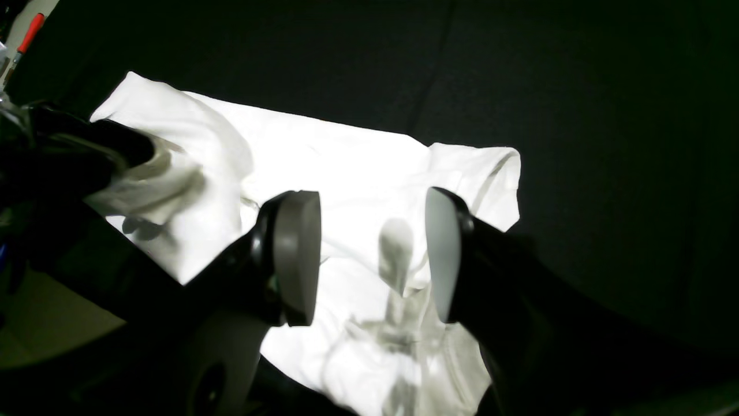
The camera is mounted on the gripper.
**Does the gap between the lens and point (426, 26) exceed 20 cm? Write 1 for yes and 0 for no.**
1

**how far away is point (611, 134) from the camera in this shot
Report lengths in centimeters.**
The camera is 27.3 cm from point (611, 134).

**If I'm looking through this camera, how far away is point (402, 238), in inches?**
It's 10.3 in away.

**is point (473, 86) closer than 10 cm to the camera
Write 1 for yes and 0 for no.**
0

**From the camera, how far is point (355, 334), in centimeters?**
It's 25.0 cm away.

